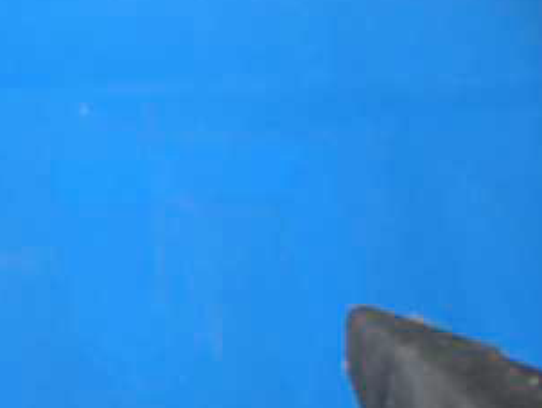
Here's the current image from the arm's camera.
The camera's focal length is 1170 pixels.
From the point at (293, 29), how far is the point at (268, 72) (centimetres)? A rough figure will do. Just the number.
2
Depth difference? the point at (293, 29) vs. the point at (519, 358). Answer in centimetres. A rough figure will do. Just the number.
6
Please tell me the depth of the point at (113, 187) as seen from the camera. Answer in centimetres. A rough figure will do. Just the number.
35
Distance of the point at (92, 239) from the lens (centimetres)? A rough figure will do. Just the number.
34
